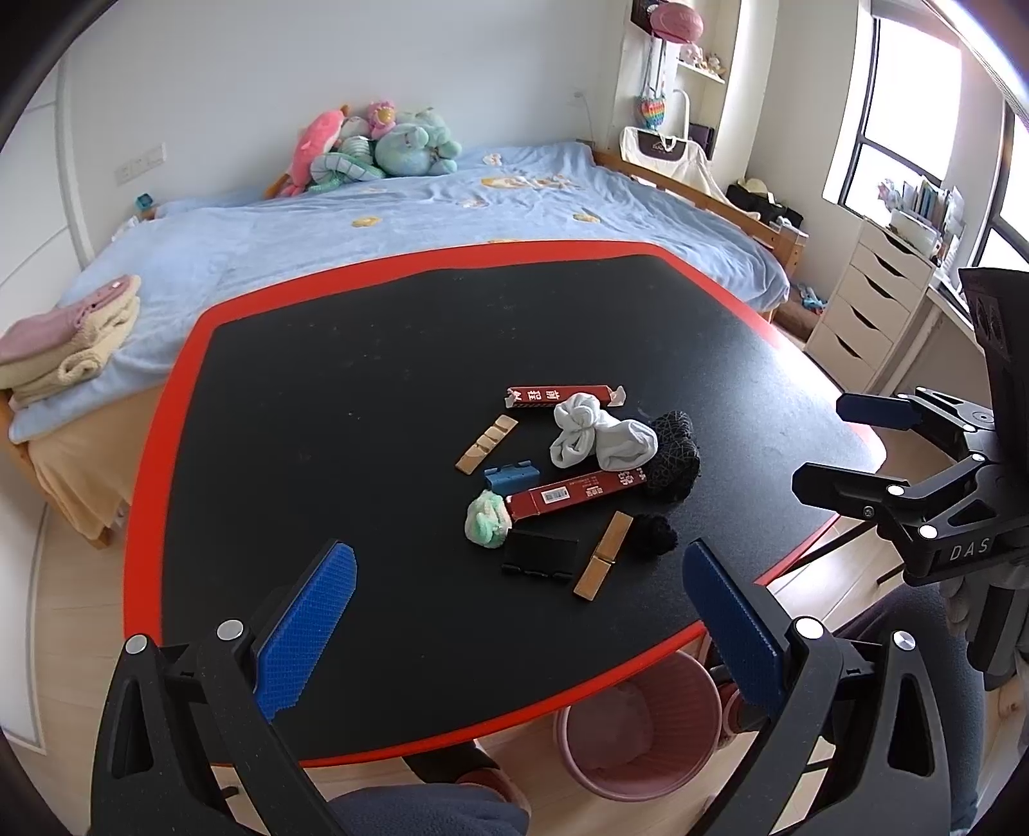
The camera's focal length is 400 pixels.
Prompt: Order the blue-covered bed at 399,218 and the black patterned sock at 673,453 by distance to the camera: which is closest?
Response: The black patterned sock.

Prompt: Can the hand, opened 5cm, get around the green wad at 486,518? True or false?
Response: true

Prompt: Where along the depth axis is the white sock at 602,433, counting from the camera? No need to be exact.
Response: The white sock at 602,433 sits about 25cm away.

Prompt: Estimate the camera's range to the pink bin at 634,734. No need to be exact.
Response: Depth: 48cm.

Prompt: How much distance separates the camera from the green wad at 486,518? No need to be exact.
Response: 22cm, roughly.

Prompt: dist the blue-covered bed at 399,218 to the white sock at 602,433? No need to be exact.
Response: Roughly 80cm in a straight line.

